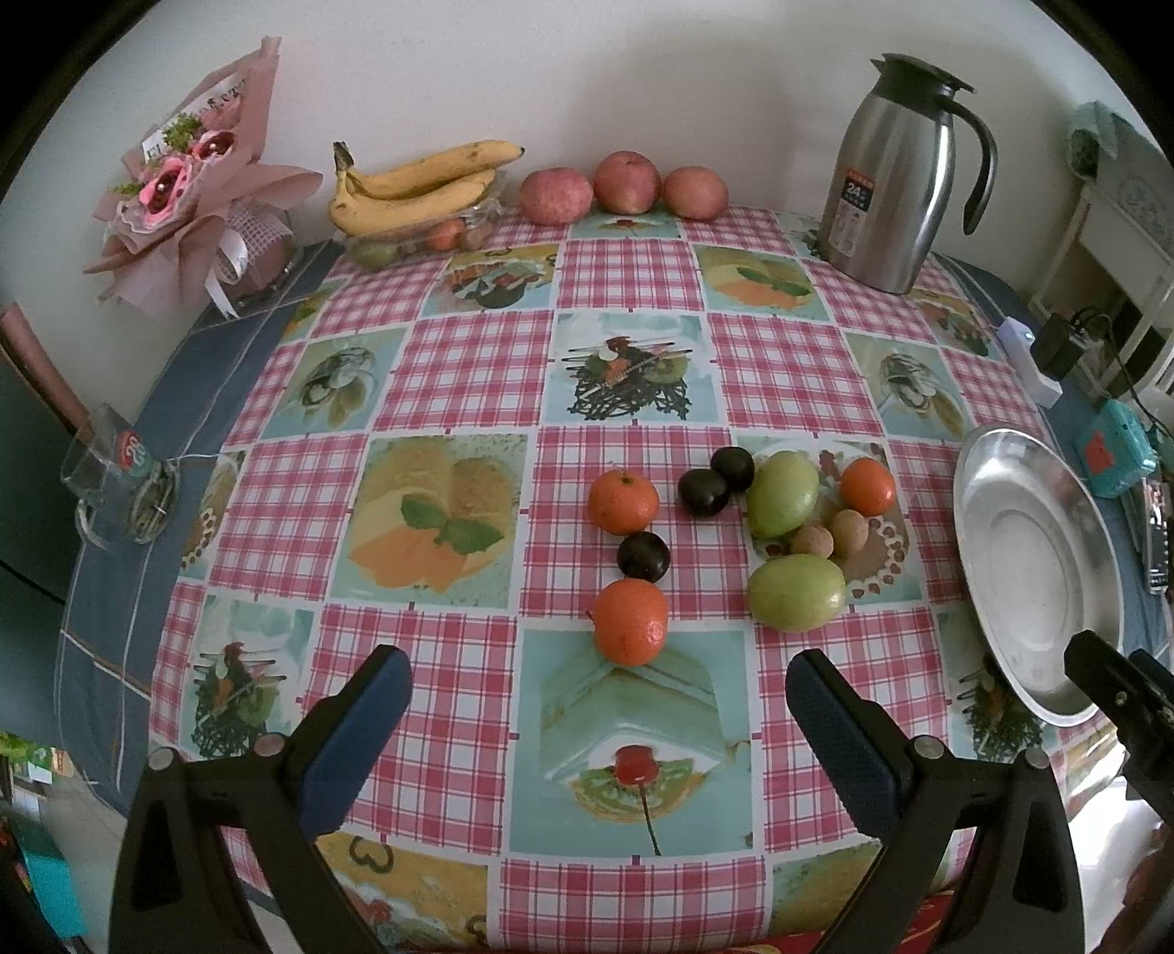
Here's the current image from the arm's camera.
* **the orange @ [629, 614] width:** 3.2cm
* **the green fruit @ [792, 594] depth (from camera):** 19.4cm
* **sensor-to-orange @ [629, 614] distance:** 19.1cm
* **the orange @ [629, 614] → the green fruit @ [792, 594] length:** 7.8cm
